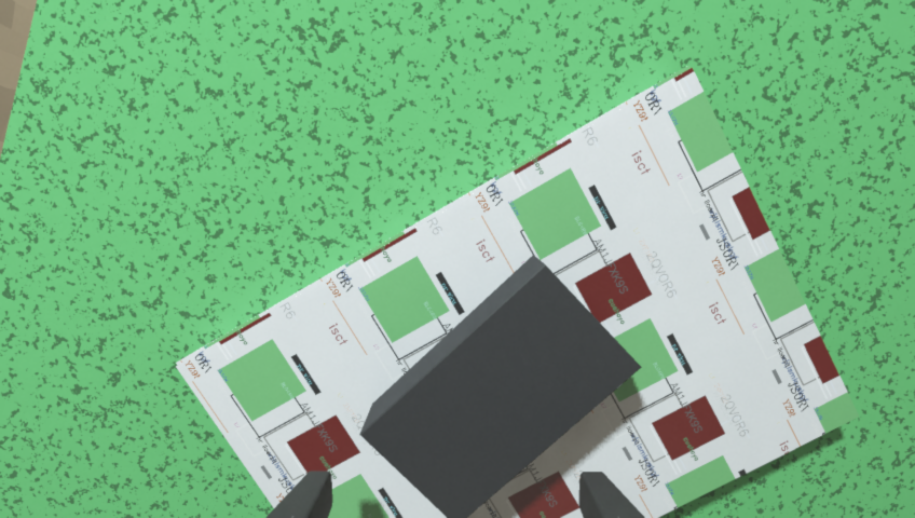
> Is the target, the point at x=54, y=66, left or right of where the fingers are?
Left.
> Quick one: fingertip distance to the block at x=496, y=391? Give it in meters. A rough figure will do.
Around 0.03 meters to the block at x=496, y=391.
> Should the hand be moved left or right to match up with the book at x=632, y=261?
For the book at x=632, y=261, it's right.
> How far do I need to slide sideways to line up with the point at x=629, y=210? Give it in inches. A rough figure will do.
Roughly 2 inches right.
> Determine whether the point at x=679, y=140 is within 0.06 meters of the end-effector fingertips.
no
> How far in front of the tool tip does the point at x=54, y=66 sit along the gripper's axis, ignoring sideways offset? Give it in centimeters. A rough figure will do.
About 4 centimeters.
